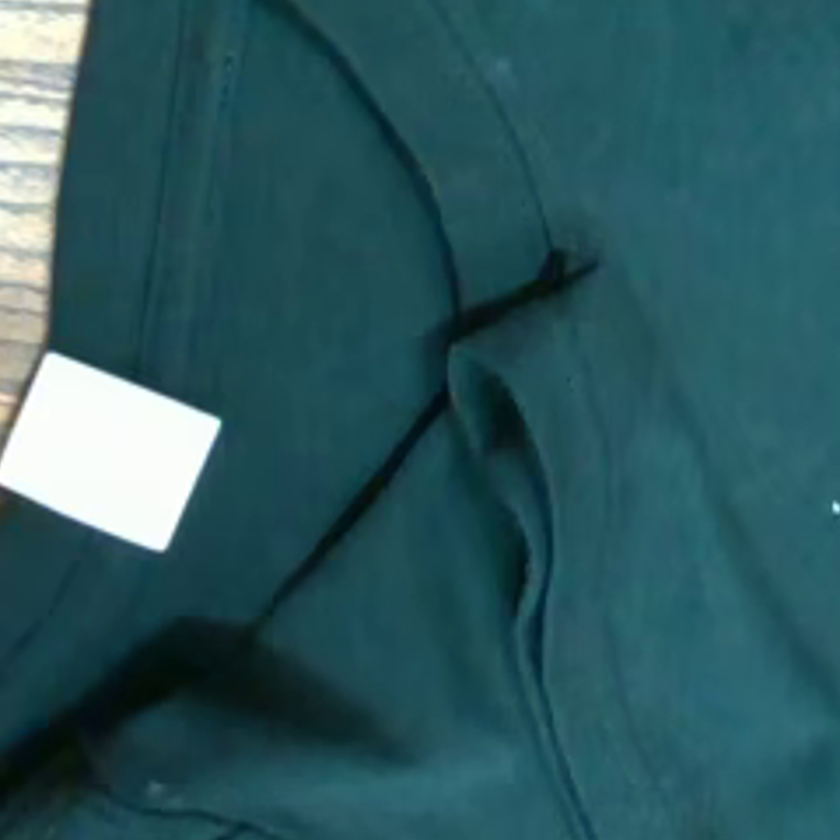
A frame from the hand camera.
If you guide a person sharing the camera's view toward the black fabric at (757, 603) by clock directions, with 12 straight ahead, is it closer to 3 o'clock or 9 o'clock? 3 o'clock
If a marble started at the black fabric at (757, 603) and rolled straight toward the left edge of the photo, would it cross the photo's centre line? yes
